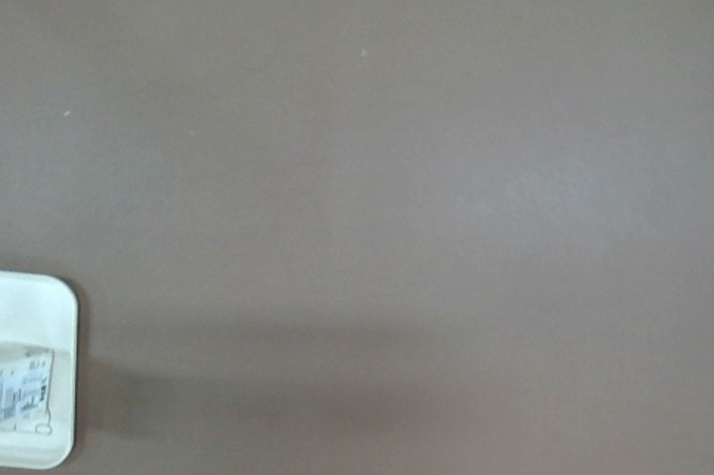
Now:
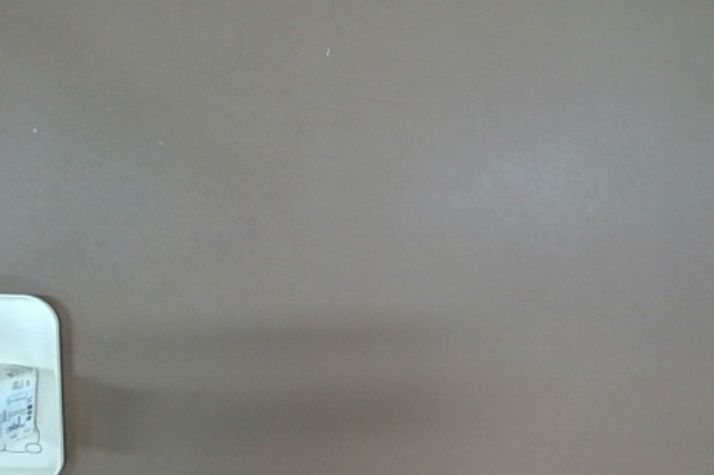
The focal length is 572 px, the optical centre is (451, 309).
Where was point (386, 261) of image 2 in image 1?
[408, 263]
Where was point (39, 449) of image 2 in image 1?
[49, 430]
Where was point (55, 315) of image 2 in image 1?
[75, 298]
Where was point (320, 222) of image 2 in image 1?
[344, 221]
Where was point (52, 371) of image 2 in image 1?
[68, 353]
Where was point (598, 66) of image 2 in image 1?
[630, 83]
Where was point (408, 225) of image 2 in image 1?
[432, 229]
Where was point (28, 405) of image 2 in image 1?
[42, 385]
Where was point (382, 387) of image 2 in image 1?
[395, 389]
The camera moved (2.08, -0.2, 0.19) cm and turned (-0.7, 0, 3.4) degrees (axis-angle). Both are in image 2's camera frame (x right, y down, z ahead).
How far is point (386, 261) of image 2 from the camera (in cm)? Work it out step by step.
Match in image 1: (408, 263)
Lens distortion: small
With the camera's turn undone = (408, 263) rotated by (0.7, 0, -3.4) degrees = (405, 259)
Shift in x = 405 - 386 = 19 px
Pixels from centre = 405 - 451 = -46 px
Depth = (focal length * move right - pixels from centre * move ahead) / shift = (572 * 2.08 - (-46) * 0.19) / 19 = (1189.76 - (-8.74)) / 19 = 1198.5 / 19 = 63.1 cm
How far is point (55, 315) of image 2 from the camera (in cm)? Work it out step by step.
Match in image 1: (75, 298)
Lens distortion: small
With the camera's turn undone = (75, 298) rotated by (0.7, 0, -3.4) degrees = (75, 313)
Shift in x = 75 - 55 = 20 px
Pixels from centre = 75 - 451 = -376 px
Depth = (focal length * move right - pixels from centre * move ahead) / shift = (572 * 2.08 - (-376) * 0.19) / 20 = (1189.76 - (-71.44)) / 20 = 1261.2 / 20 = 63.1 cm
